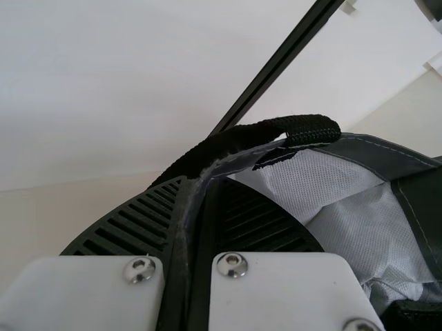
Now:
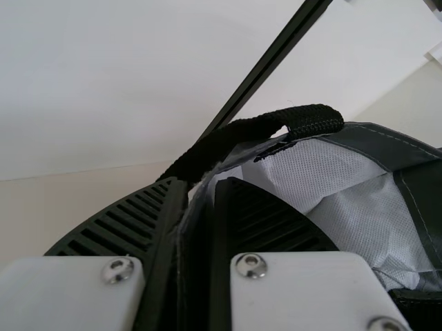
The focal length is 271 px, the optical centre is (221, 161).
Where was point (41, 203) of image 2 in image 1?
[38, 211]
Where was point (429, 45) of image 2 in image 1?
[428, 55]
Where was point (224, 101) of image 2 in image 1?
[225, 109]
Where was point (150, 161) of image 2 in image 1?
[149, 169]
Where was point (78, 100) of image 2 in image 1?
[79, 107]
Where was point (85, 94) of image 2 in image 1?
[86, 102]
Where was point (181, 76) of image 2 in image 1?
[184, 84]
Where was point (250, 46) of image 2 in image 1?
[252, 55]
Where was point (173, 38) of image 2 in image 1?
[176, 47]
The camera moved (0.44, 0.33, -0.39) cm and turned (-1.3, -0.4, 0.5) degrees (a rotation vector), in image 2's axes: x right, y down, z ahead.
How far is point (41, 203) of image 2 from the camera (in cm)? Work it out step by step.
In image 1: (38, 211)
Lens distortion: small
Corrected for the turn = (38, 211) rotated by (1.3, 0.4, -0.5) degrees = (42, 206)
Disparity in y = 206 - 203 = 3 px, too small to triangulate
Depth ≈ 34.1 cm
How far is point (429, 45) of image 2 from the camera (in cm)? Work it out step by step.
In image 1: (428, 55)
Lens distortion: small
Corrected for the turn = (428, 55) rotated by (1.3, 0.4, -0.5) degrees = (432, 45)
Disparity in x = 432 - 429 = 3 px, too small to triangulate
Depth ≈ 56.8 cm
